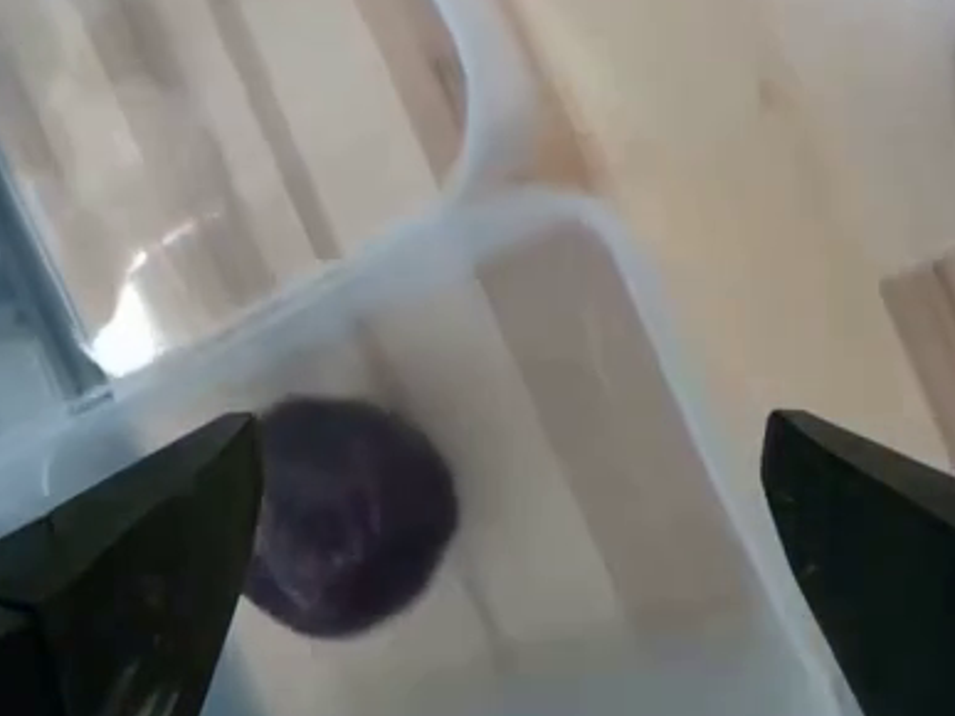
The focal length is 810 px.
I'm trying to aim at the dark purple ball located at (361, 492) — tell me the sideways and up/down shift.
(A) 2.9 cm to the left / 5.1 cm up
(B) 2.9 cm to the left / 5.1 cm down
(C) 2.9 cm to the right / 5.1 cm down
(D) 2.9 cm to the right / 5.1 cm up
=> B
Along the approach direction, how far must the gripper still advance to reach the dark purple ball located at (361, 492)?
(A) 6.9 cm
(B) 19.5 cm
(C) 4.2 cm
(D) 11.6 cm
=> A
